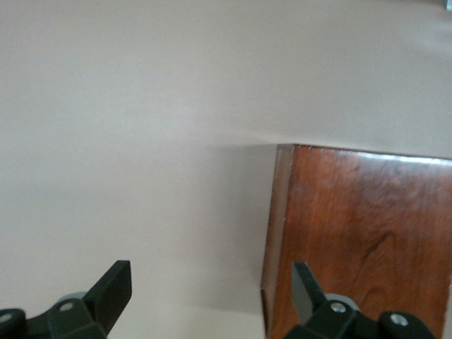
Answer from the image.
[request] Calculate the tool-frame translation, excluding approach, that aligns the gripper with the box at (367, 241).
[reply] Right: 22cm and down: 6cm
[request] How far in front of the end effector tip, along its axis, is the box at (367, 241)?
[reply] ~24cm
